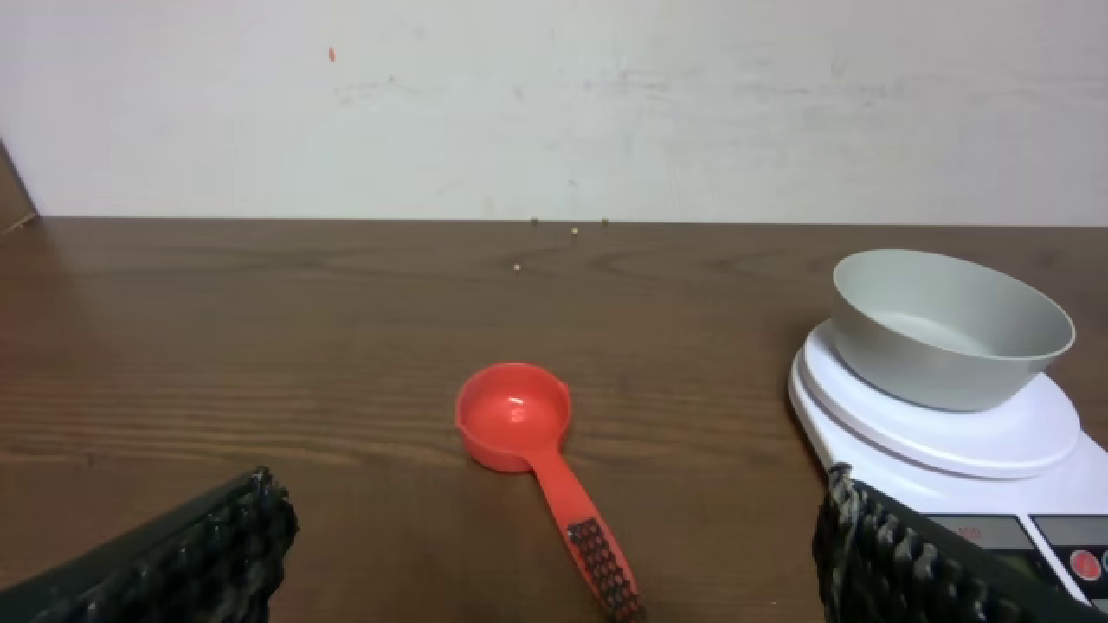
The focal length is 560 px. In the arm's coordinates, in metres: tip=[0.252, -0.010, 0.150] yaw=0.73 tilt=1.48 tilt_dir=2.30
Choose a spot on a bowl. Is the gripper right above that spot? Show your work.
Bowl: at (953, 331)
Spot straight below the gripper: below the picture
Error right in the picture ~ 0.256 m
Error up in the picture ~ 0.238 m
Picture right, in the arm's axes = (cos(yaw), sin(yaw)) = (cos(0.73), sin(0.73)) = (0.745, 0.667)
Picture up, in the arm's axes = (-sin(yaw), cos(yaw)) = (-0.667, 0.745)
Move = error right * picture right + error up * picture up = 0.256 * (0.745, 0.667) + 0.238 * (-0.667, 0.745) = (0.032, 0.348) m
New position = tip + move = (0.252, -0.010) + (0.032, 0.348) = (0.284, 0.338) m
Length of the move = sqrt(0.032**2 + 0.348**2) = 0.349 m
Lined up (within 0.02 m)? 0.349 >= 0.02, so no
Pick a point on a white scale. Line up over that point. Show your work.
White scale: at (998, 469)
Spot straight below the gripper: below the picture
Error right in the picture ~ 0.221 m
Error up in the picture ~ 0.133 m
Picture right, in the arm's axes = (cos(yaw), sin(yaw)) = (cos(0.73), sin(0.73)) = (0.745, 0.667)
Picture up, in the arm's axes = (-sin(yaw), cos(yaw)) = (-0.667, 0.745)
Move = error right * picture right + error up * picture up = 0.221 * (0.745, 0.667) + 0.133 * (-0.667, 0.745) = (0.076, 0.246) m
New position = tip + move = (0.252, -0.010) + (0.076, 0.246) = (0.328, 0.236) m
Length of the move = sqrt(0.076**2 + 0.246**2) = 0.257 m
Lined up before moving (within 0.02 m)? 0.257 >= 0.02, so no
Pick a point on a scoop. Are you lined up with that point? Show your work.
Scoop: at (513, 397)
Spot straight below the gripper: below the picture
Error right in the picture ~ -0.025 m
Error up in the picture ~ 0.203 m
Picture right, in the arm's axes = (cos(yaw), sin(yaw)) = (cos(0.73), sin(0.73)) = (0.745, 0.667)
Picture up, in the arm's axes = (-sin(yaw), cos(yaw)) = (-0.667, 0.745)
Move = error right * picture right + error up * picture up = -0.025 * (0.745, 0.667) + 0.203 * (-0.667, 0.745) = (-0.154, 0.135) m
New position = tip + move = (0.252, -0.010) + (-0.154, 0.135) = (0.098, 0.125) m
Length of the move = sqrt((-0.154)**2 + 0.135**2) = 0.205 m
Lined up (within 0.02 m)? 0.205 >= 0.02, so no
